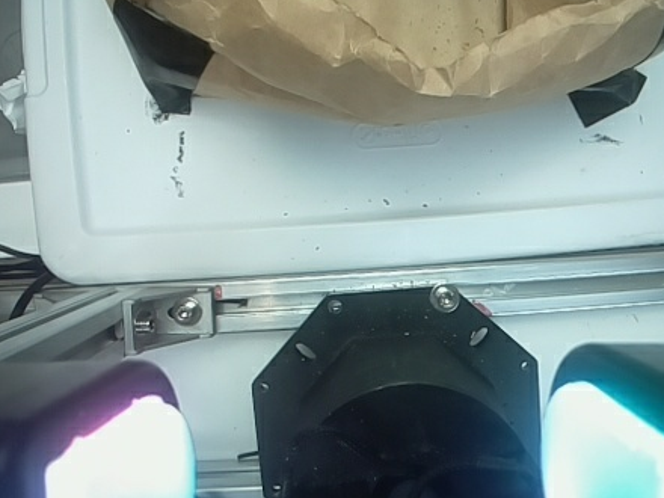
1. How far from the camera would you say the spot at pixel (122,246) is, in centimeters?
roughly 28.4 cm
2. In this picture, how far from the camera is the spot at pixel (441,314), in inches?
roughly 10.4 in
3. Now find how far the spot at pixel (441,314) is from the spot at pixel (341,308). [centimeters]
roughly 5.3 cm
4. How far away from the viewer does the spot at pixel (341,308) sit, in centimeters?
roughly 27.1 cm
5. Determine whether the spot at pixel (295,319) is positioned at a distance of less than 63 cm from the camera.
yes
